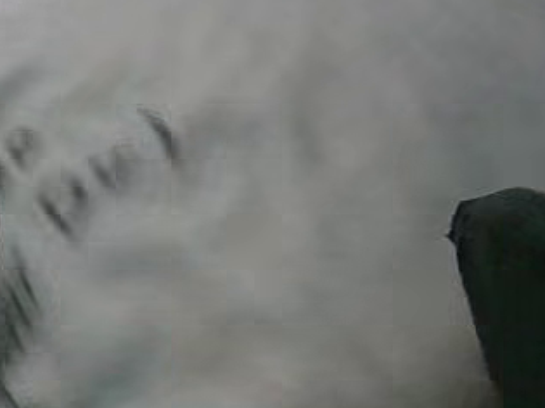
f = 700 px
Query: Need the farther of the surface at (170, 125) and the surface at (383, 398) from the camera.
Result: The surface at (170, 125) lies farther out.
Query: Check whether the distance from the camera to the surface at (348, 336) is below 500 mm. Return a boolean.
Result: true
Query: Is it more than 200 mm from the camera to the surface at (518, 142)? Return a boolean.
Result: true
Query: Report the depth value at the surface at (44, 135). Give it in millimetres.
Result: It's 263 mm away.
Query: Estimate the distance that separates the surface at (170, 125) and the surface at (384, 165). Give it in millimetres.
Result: Approximately 75 mm.
